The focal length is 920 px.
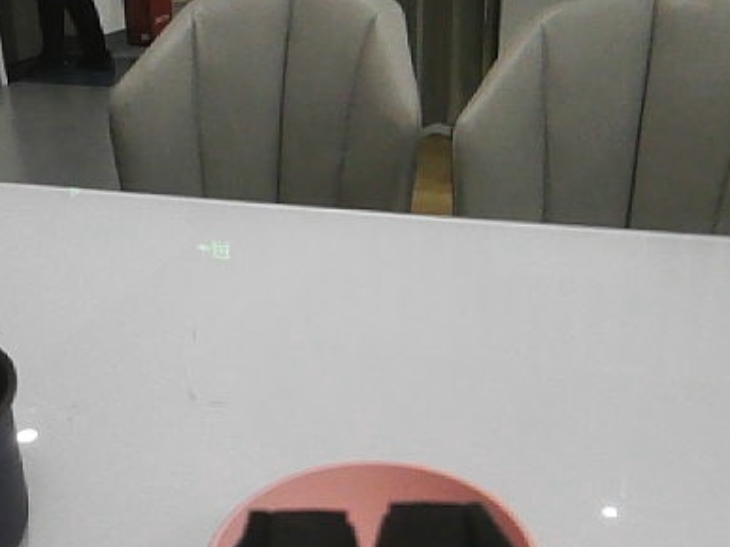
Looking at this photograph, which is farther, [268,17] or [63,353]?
[268,17]

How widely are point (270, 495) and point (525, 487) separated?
0.16m

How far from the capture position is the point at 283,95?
143.4 centimetres

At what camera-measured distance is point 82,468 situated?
540mm

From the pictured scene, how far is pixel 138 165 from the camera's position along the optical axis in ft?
4.52

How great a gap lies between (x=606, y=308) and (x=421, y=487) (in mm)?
341

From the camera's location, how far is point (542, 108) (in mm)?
1295

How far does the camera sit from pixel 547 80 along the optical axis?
1.30 metres

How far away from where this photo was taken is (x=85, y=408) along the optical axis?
1.987 feet

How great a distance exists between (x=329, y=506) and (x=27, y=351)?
1.130 ft

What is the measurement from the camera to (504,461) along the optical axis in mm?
542

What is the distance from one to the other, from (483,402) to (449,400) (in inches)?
0.88

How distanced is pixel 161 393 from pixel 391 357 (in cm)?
16.5

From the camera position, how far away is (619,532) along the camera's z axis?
481 millimetres

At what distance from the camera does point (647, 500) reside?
506 mm

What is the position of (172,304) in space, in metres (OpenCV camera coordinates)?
(-0.159, 0.026, 0.759)

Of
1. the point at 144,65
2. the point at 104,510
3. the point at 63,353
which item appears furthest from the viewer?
the point at 144,65

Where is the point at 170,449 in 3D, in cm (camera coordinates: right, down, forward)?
(-11.9, 10.8, 55.8)

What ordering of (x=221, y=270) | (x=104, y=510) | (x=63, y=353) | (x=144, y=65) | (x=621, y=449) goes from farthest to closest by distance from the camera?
1. (x=144, y=65)
2. (x=221, y=270)
3. (x=63, y=353)
4. (x=621, y=449)
5. (x=104, y=510)

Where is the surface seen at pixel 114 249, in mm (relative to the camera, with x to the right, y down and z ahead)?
(-237, -22, 876)

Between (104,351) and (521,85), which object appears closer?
(104,351)

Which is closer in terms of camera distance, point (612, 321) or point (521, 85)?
point (612, 321)

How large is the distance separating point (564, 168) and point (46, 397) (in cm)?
88.4
